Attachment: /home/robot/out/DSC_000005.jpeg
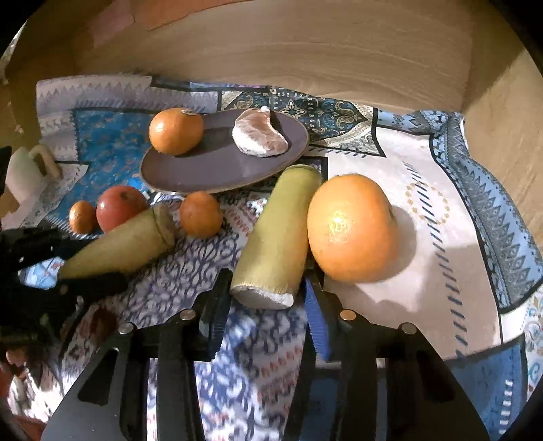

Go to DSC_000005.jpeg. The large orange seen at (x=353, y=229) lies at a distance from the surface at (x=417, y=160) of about 21.0 centimeters.
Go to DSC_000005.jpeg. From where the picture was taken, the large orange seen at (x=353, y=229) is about 9.4 centimeters away.
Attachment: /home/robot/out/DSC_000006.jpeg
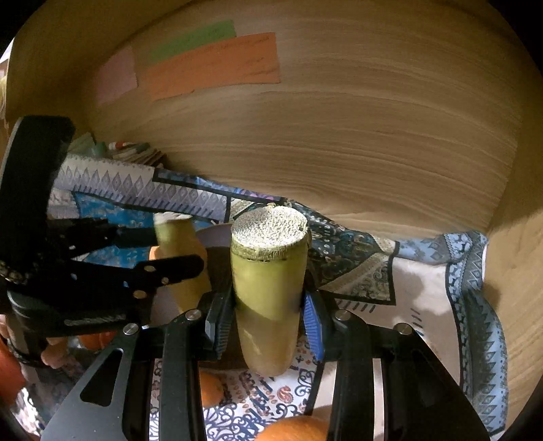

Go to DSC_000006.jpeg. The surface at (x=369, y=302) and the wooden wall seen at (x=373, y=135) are 18.4 centimeters apart.
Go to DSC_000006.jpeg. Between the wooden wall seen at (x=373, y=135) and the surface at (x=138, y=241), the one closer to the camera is the surface at (x=138, y=241).
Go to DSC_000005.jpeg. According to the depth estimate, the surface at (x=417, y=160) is 20.9 centimeters from the camera.
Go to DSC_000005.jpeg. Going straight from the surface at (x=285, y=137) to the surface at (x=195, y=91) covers 19.7 centimeters.
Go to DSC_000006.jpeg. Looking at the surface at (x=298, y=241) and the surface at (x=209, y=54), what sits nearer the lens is the surface at (x=298, y=241).
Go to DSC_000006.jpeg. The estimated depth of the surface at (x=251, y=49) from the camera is 17.1 centimeters.
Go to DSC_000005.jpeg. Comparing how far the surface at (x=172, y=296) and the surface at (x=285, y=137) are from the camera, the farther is the surface at (x=285, y=137).
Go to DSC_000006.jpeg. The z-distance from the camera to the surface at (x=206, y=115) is 24.6 centimeters.
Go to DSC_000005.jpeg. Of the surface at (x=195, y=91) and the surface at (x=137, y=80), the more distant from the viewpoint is the surface at (x=195, y=91).
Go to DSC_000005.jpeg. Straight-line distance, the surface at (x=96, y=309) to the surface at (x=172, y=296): 7.6 centimeters.
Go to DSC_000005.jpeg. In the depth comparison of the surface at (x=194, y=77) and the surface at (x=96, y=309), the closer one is the surface at (x=96, y=309).
